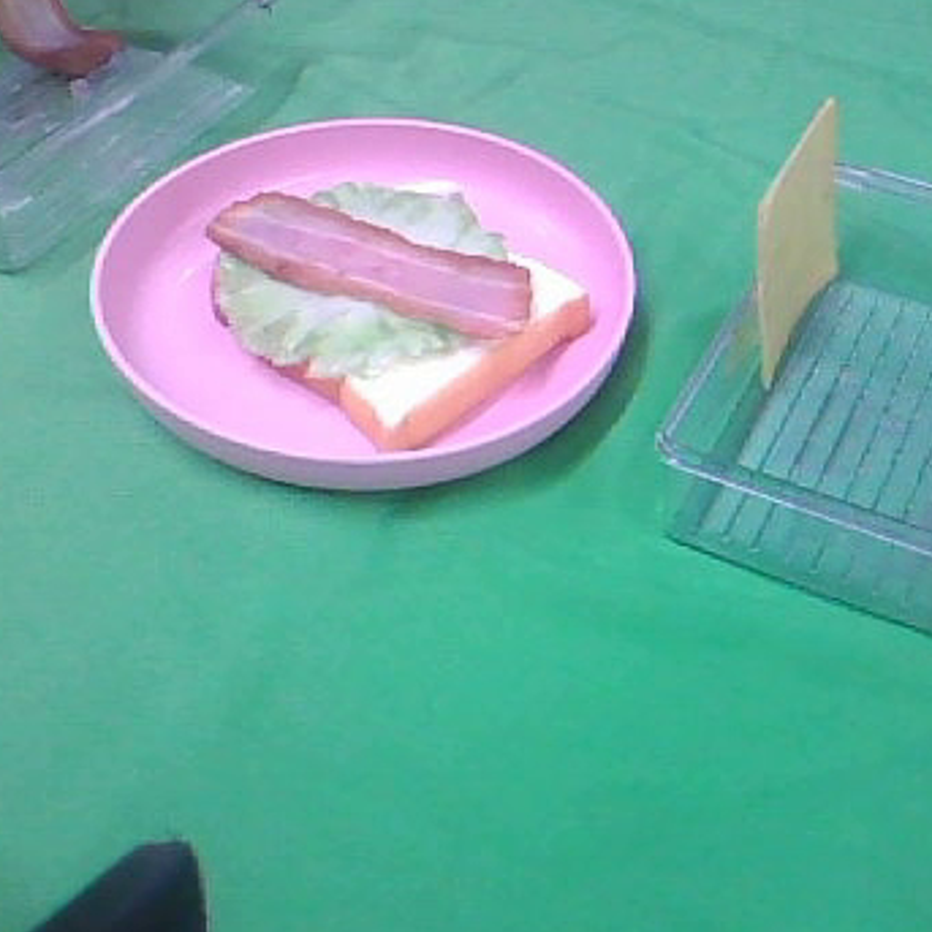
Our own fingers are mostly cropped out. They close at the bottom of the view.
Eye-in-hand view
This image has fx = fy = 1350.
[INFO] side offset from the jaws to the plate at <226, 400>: 11.9 cm to the left
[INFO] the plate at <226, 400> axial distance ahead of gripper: 39.4 cm
